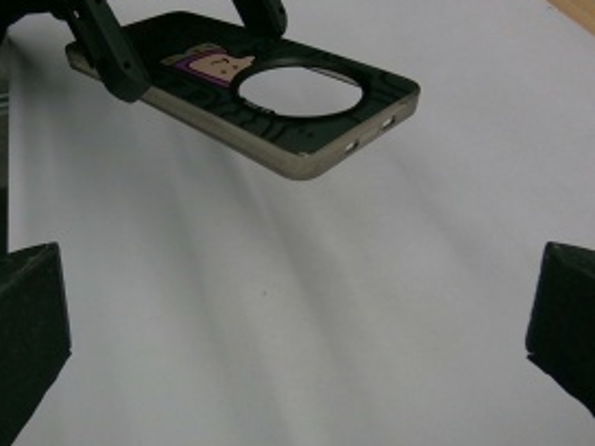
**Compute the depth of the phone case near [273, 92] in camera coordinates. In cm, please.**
35.6 cm

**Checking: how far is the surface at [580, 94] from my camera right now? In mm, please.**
393 mm

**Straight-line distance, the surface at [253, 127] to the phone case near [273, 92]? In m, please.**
0.199 m

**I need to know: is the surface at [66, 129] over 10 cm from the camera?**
Yes

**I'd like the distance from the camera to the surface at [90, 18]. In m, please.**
0.180 m

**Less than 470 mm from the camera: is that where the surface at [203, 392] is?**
Yes

